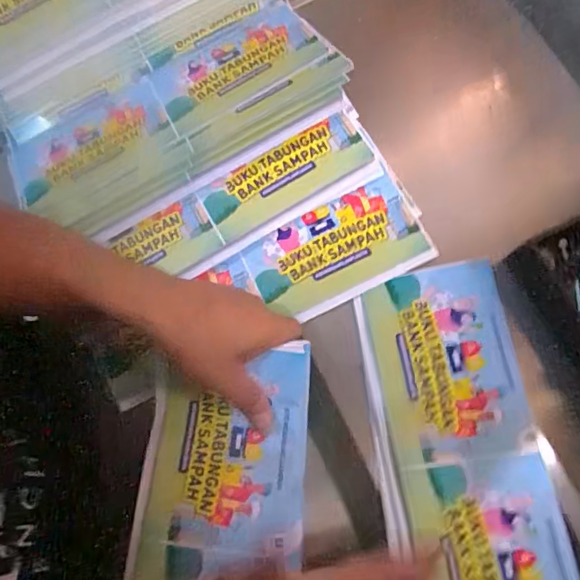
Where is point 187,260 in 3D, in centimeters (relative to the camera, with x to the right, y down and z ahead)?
(-9.2, -2.7, 42.5)

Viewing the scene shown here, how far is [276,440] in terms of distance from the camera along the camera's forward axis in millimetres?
386

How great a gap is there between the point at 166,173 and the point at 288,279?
14.3 centimetres

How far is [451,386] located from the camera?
40.5 cm

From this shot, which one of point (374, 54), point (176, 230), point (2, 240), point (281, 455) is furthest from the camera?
point (374, 54)

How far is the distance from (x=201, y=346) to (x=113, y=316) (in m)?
0.067

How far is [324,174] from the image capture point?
426 mm

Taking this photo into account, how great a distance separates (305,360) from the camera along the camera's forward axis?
1.270 feet

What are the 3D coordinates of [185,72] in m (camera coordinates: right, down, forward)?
(-0.102, -0.210, 0.451)

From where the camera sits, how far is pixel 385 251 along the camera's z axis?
1.412 feet

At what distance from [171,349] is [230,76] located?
0.257 meters

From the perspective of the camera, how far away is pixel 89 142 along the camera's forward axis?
44.2cm

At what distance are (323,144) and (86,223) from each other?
0.224 m

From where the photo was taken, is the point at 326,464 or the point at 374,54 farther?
the point at 374,54

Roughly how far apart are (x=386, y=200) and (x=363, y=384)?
0.163 m

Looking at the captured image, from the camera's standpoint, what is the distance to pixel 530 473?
0.390 metres

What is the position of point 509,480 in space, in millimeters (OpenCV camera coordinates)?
(166, 144, 389)

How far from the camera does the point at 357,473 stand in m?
0.417

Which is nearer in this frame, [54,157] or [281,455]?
[281,455]

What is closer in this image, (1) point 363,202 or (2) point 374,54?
(1) point 363,202

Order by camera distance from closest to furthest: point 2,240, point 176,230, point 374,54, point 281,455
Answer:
point 2,240 < point 281,455 < point 176,230 < point 374,54

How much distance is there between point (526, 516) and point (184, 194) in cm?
37.1

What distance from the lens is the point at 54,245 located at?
339 mm
